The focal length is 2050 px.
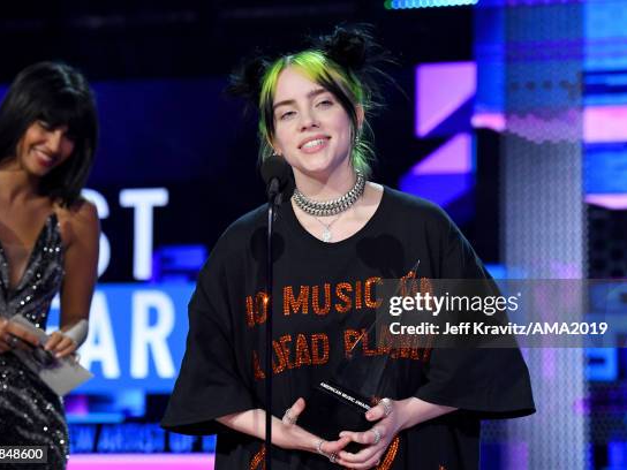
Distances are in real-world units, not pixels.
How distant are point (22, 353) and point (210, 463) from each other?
7.19 feet

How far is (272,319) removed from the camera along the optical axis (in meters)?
4.69

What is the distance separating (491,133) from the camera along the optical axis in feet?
24.4

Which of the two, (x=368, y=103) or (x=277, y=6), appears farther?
(x=277, y=6)

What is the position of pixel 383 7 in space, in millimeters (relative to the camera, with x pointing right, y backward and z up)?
(261, -7645, 851)

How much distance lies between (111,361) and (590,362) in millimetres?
1960

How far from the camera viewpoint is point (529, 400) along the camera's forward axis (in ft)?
15.1

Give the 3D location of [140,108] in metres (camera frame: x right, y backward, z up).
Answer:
(-0.69, -8.14, 0.50)

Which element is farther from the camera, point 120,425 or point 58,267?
point 120,425

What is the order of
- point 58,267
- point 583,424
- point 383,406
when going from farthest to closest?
point 583,424, point 58,267, point 383,406

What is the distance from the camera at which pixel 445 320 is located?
4.72m

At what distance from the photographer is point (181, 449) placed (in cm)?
774

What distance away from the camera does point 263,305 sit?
4.73 m

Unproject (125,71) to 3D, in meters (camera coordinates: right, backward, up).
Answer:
(-0.75, -8.19, 0.65)

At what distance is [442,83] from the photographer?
7485 mm

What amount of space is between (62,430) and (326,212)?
4.36 ft

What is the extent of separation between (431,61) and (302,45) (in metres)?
0.58

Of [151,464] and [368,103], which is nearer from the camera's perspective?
[368,103]

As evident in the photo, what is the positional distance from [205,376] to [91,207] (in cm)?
160

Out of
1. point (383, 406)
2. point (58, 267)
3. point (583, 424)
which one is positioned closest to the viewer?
point (383, 406)

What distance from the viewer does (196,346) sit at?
4.78m

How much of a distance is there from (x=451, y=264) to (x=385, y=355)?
0.31 meters

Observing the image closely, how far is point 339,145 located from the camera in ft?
15.7
